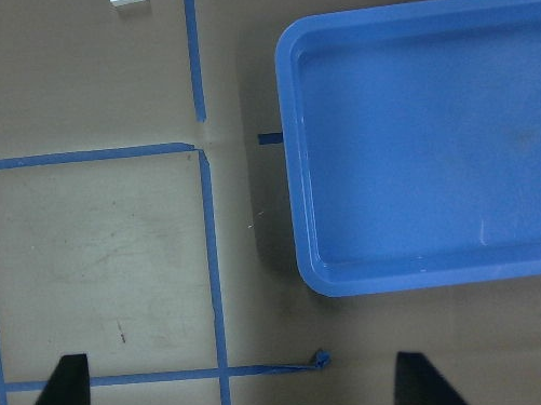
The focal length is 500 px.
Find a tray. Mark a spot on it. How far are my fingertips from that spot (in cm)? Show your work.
Where the fingertips would meet: pixel (244, 358), depth ≈ 16.0 cm
Tray: pixel (415, 102), depth ≈ 49.3 cm
Forward = object depth − fingertip depth = 49.3 − 16.0 = 33.3 cm
Right of the fingertips ≈ 19.3 cm
Down from the fingertips ≈ -13.2 cm
Total distance = √(forward² + right² + down²) = √(33.3² + 19.3² + (-13.2)²) = 40.7 cm
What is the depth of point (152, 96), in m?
0.51
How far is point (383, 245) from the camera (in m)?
0.51
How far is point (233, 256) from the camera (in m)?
0.52
